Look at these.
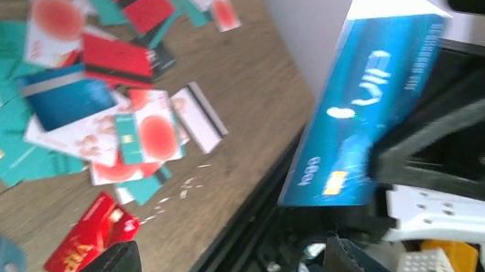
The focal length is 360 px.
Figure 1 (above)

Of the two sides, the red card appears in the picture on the left.
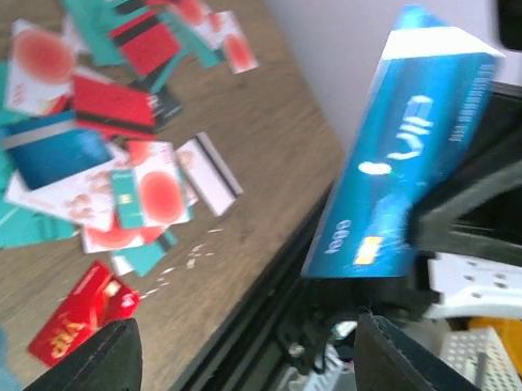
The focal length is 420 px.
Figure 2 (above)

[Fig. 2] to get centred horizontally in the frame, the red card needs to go right.
